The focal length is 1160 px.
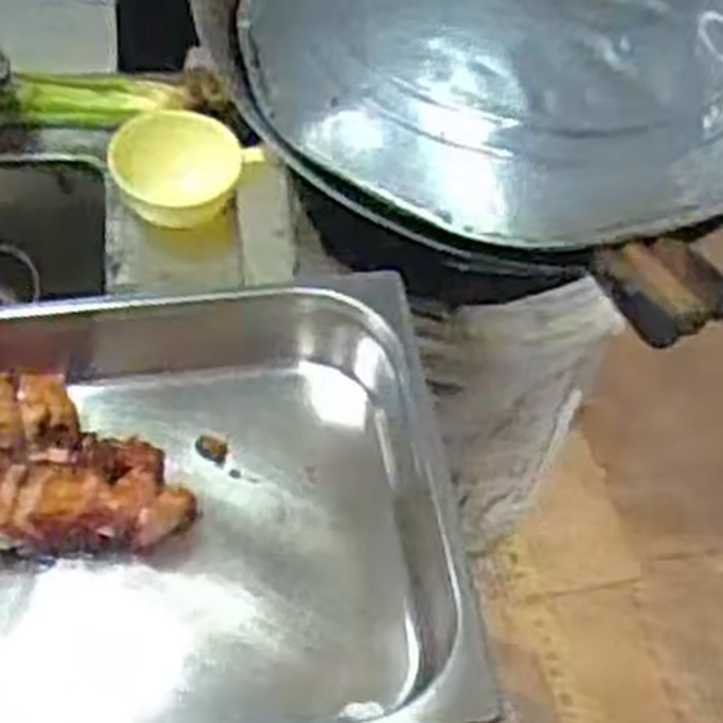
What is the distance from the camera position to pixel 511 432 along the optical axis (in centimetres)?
132.5

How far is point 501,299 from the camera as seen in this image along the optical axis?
3.612ft

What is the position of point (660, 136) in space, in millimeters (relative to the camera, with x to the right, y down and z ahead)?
(233, -173, 942)

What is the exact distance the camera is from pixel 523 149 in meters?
0.928

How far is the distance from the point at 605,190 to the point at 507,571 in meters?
0.735

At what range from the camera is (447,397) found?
1.245m

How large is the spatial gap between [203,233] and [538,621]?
829mm

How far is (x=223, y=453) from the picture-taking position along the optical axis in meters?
0.750

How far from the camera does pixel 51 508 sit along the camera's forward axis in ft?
2.213

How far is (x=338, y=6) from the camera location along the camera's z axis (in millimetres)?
1028

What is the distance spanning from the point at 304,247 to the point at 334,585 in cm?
59.1

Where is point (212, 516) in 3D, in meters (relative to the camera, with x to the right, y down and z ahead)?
(-0.093, 0.097, 0.718)

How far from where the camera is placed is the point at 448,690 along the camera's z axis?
23.17 inches

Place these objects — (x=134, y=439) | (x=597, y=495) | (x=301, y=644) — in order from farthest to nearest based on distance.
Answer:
1. (x=597, y=495)
2. (x=134, y=439)
3. (x=301, y=644)

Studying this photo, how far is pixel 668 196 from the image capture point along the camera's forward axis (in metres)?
0.939

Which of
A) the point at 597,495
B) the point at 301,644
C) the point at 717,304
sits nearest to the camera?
the point at 301,644

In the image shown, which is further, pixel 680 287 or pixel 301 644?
pixel 680 287

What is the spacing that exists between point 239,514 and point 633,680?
904 mm

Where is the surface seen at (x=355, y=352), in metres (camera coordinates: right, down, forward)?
(-0.004, -0.005, 0.776)

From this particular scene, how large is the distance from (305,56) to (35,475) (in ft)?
1.522

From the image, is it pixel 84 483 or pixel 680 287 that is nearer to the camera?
pixel 84 483

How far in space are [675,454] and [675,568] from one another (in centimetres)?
19.4
